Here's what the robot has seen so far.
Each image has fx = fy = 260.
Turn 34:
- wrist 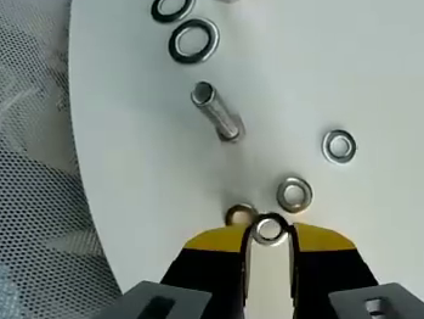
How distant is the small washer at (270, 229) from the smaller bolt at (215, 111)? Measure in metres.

~0.069 meters

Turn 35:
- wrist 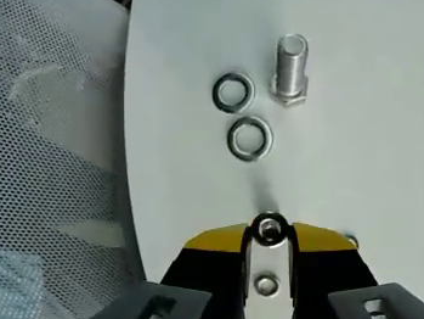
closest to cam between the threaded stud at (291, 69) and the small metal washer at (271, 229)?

the small metal washer

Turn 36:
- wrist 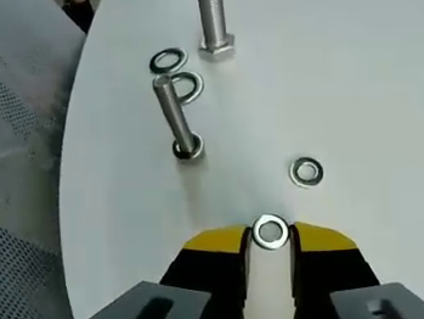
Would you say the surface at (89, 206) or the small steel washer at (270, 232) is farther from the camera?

the surface at (89, 206)

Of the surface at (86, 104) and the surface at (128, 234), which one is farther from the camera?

the surface at (86, 104)

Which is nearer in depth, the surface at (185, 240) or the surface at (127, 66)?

the surface at (185, 240)

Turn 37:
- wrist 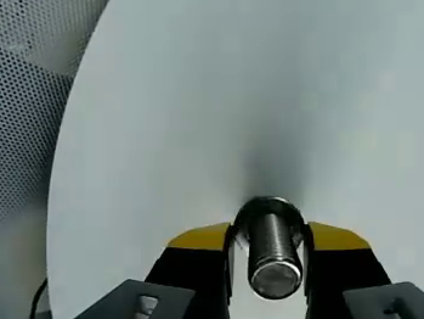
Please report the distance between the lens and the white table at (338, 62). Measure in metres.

~0.131 meters

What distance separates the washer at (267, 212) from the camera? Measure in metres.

~0.126 meters

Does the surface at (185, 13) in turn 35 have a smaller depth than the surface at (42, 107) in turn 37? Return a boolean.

false

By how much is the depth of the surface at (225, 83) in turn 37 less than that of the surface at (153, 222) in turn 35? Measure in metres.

0.066 meters

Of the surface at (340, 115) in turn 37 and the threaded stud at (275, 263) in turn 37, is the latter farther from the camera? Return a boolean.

false

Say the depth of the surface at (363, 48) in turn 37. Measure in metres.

~0.127 meters

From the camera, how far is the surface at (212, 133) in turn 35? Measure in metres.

~0.209 meters

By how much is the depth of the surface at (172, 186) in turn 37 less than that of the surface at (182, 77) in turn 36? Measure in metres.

0.049 meters

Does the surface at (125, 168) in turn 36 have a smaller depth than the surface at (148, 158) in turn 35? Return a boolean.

true

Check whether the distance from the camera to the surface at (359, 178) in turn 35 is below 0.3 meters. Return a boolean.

true

